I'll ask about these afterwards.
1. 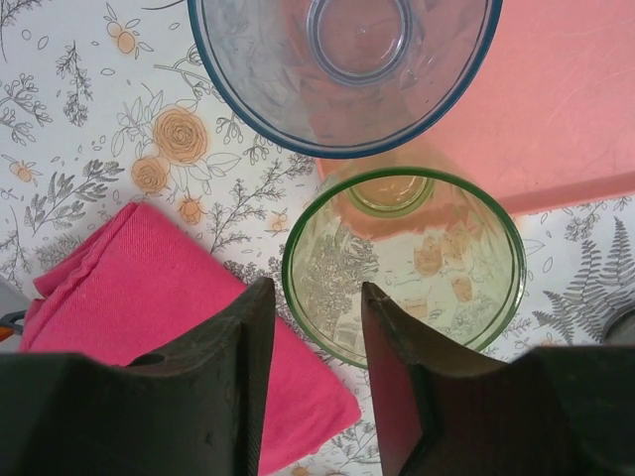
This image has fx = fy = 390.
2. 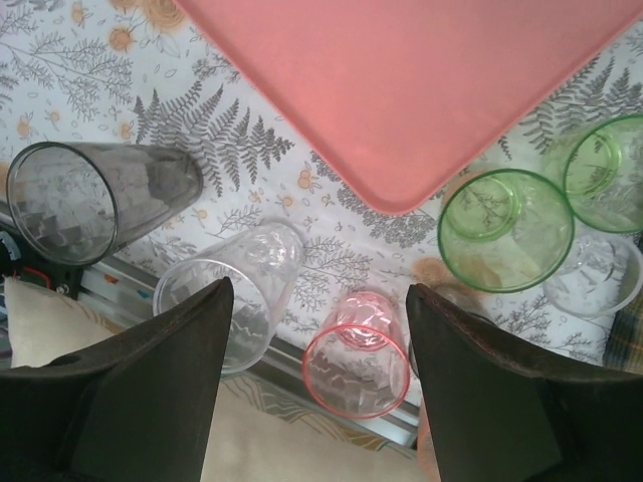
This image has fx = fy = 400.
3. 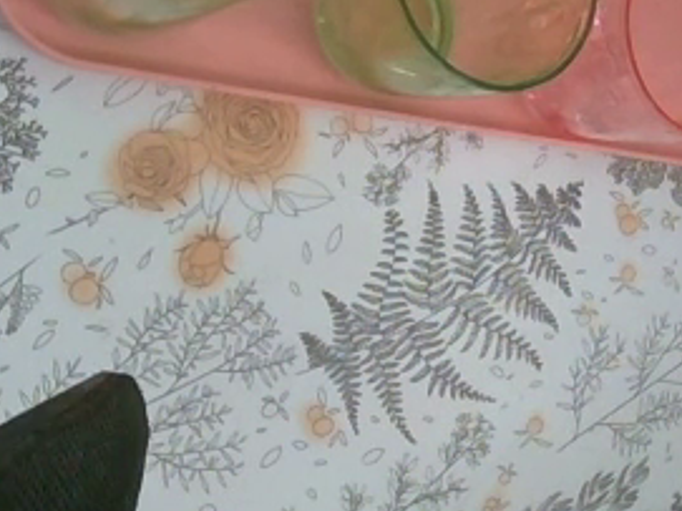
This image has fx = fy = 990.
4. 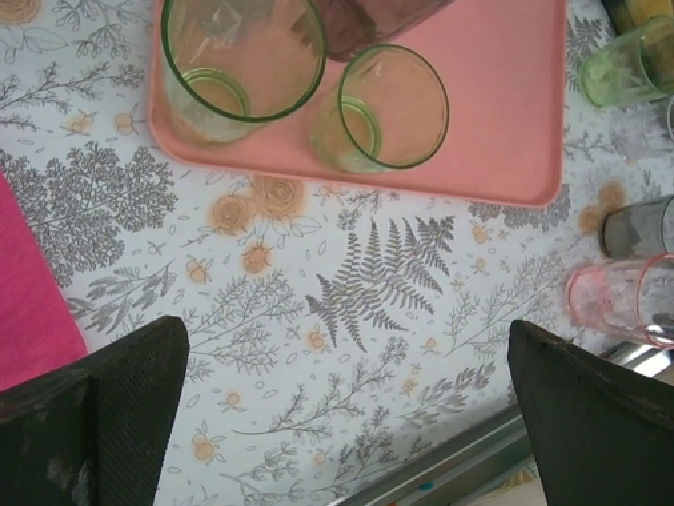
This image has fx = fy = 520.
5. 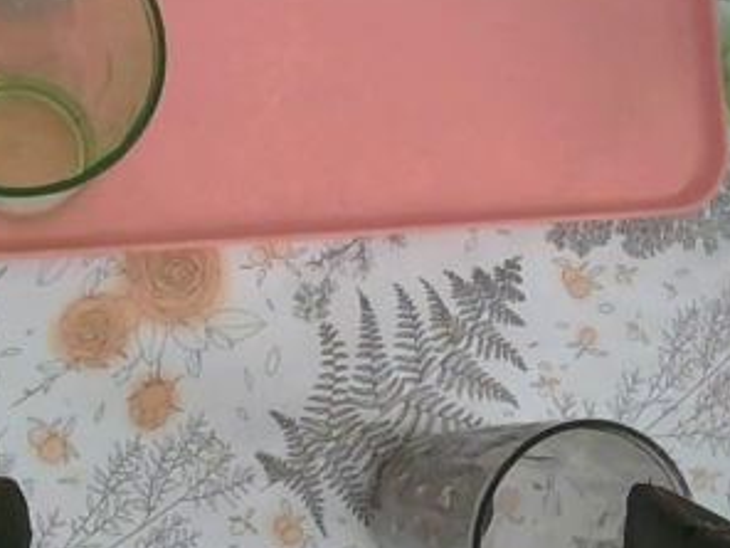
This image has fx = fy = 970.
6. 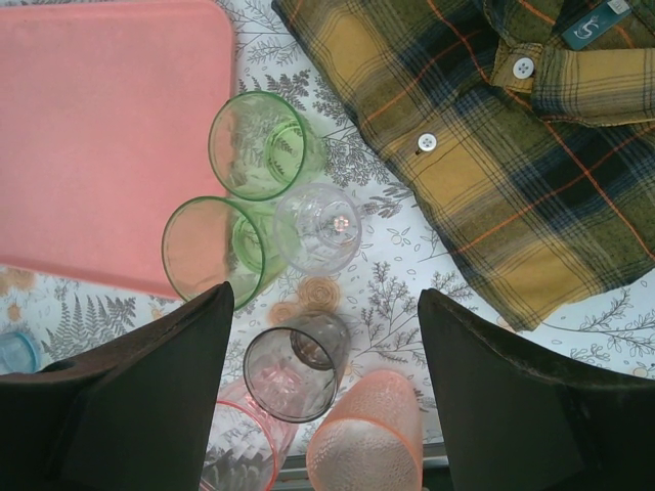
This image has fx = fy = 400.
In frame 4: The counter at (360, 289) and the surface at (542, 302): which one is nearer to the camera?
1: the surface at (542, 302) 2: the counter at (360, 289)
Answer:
2
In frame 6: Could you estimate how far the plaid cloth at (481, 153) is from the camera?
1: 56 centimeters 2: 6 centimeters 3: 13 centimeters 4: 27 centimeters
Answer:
4
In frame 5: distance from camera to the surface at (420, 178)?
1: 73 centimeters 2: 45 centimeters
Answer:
2
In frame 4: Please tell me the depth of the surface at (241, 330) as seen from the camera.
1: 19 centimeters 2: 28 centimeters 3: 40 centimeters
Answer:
3
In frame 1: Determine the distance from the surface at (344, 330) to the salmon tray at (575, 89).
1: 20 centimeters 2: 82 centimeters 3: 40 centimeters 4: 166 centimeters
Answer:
1
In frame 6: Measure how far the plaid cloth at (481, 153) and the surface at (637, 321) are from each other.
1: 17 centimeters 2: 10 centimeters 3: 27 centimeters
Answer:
1
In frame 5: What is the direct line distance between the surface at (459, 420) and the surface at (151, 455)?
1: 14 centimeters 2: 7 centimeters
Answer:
1
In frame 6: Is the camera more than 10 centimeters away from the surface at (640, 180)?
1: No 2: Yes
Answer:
2
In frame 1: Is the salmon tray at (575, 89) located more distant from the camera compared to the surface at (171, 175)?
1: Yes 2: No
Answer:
2
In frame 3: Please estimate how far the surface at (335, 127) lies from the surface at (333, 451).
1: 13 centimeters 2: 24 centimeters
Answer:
1
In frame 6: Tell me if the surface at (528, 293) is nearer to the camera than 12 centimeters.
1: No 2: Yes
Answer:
1
